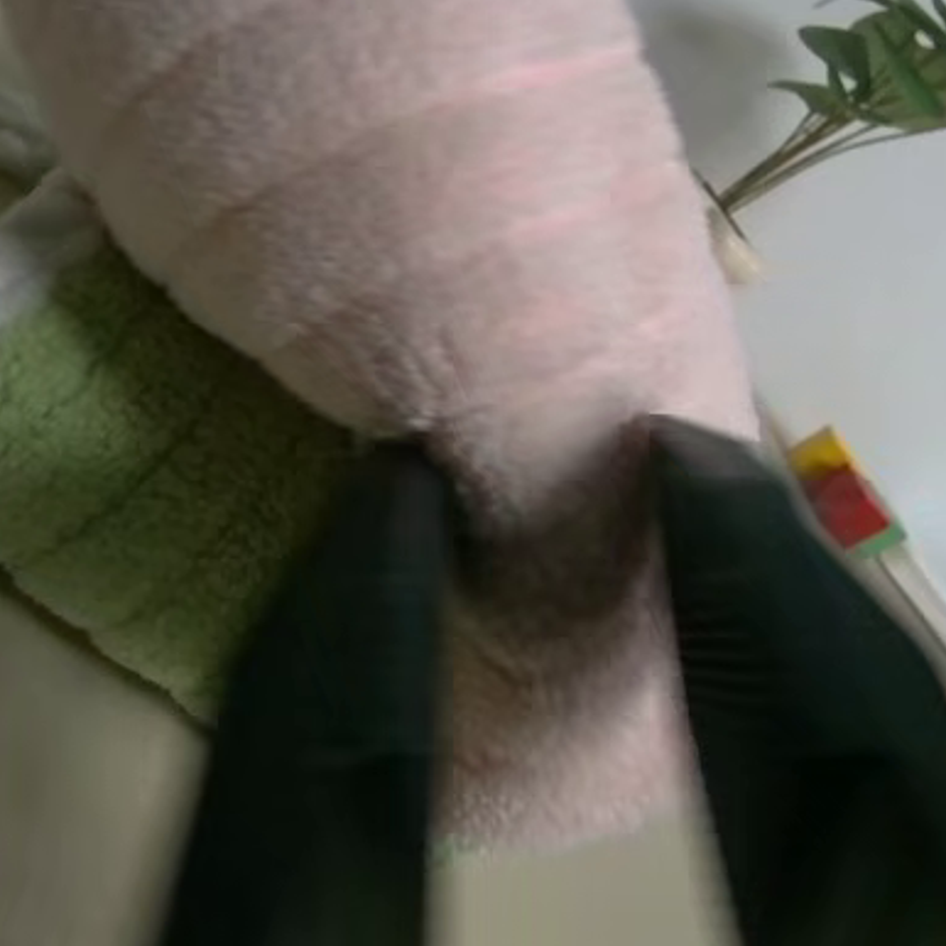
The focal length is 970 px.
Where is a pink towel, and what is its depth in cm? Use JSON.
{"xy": [324, 33], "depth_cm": 8.0}
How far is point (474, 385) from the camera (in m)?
0.09
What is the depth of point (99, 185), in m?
0.09
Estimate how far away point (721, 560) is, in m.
0.07
